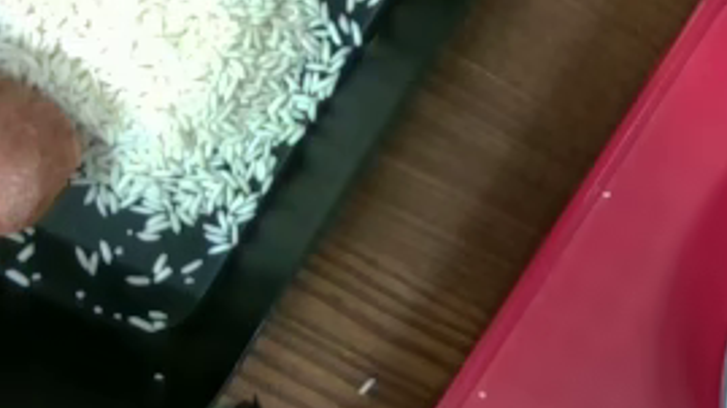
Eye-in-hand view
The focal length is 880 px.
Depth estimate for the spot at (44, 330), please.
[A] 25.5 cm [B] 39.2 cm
[A] 25.5 cm
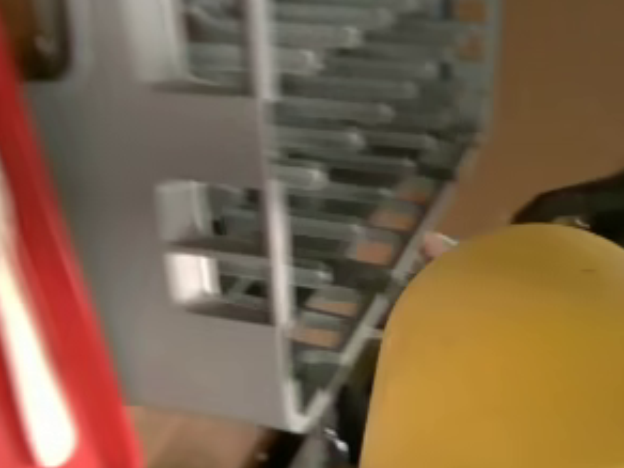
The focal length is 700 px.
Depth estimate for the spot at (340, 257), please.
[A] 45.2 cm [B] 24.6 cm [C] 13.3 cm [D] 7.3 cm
[A] 45.2 cm
